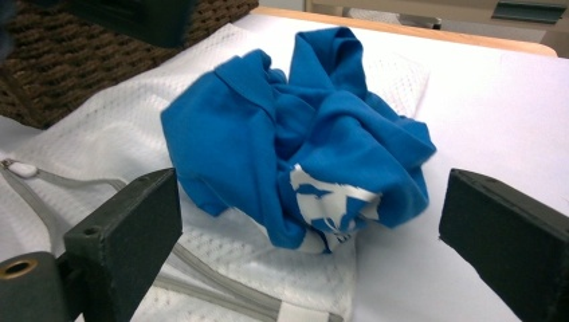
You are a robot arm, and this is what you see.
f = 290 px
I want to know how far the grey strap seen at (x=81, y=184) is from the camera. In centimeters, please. About 20.6 centimeters
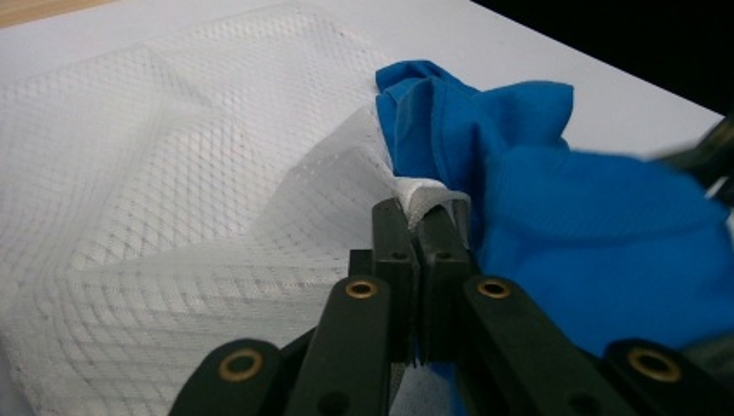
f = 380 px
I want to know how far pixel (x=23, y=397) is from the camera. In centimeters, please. About 12.8 centimeters
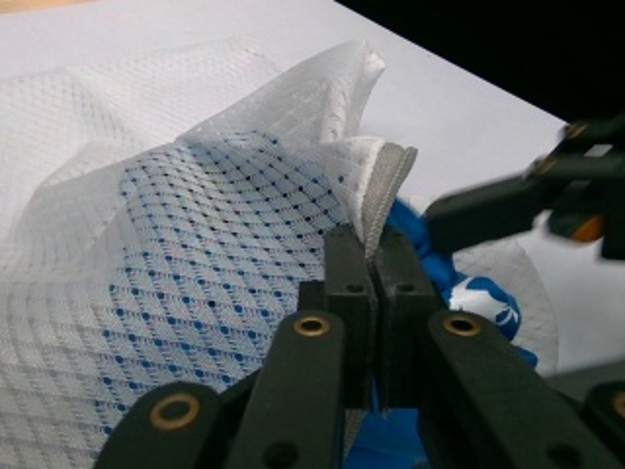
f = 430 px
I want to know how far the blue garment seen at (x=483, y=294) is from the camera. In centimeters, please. About 13.2 centimeters
